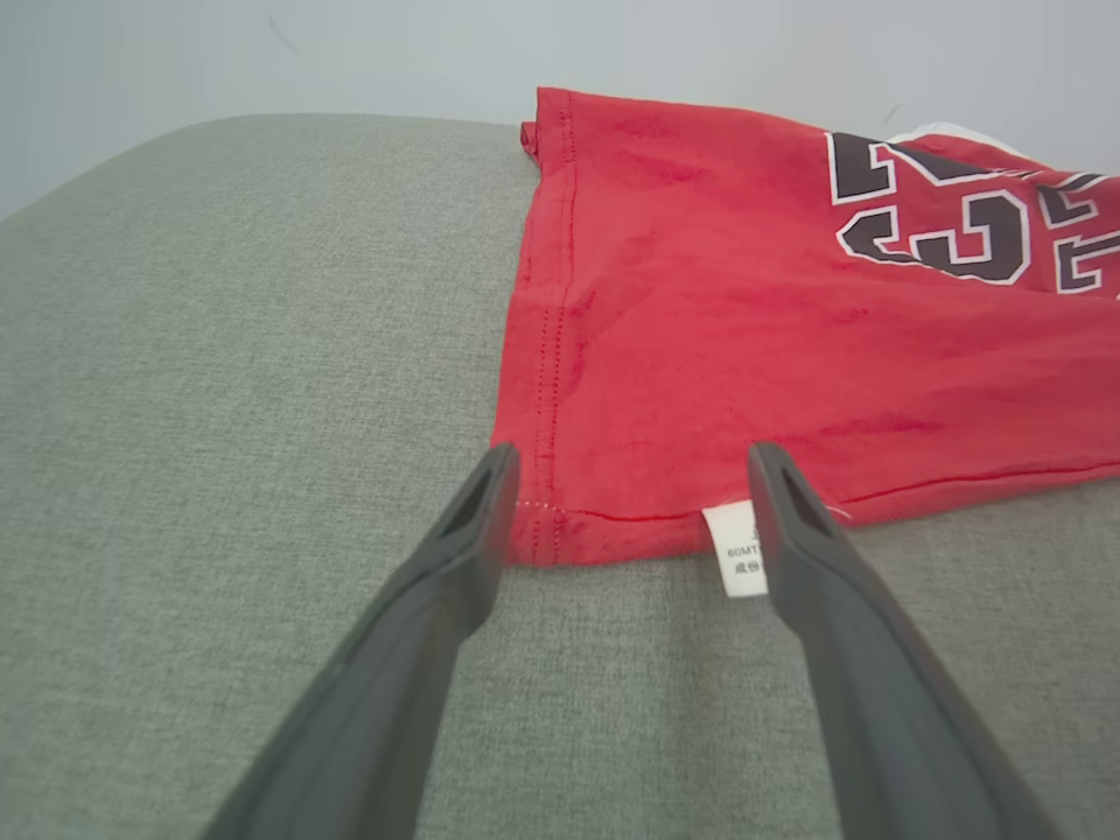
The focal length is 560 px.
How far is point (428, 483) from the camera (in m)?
0.163
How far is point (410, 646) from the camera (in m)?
0.068
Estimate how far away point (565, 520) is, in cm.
14.7
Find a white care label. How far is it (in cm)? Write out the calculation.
Location: (739, 547)
Edge pixels: (726, 505), (747, 596)
Span in pixels = √((747 - 726)² + (596 - 505)²) = 93 px
Physical span ≈ 2.5 cm
Depth = focal length × physical span / span in pixels = 560 × 2.5 / 93 = 15.1 cm
